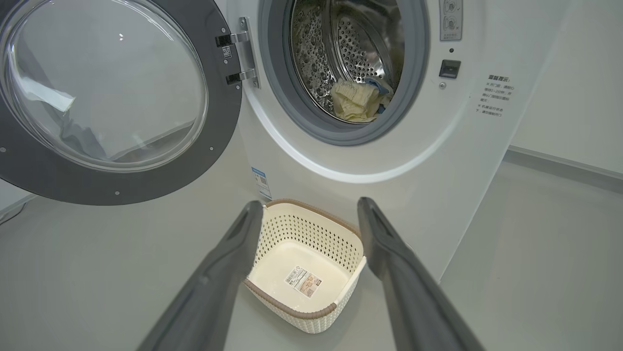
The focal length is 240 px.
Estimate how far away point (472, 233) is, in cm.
65.8
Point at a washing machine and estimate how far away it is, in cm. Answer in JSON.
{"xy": [137, 76], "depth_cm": 38.8}
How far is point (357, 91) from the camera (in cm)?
59.2
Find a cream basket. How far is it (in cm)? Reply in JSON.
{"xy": [310, 259], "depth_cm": 63.1}
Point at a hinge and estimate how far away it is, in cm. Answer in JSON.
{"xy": [241, 38], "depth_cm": 47.9}
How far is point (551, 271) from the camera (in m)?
0.556
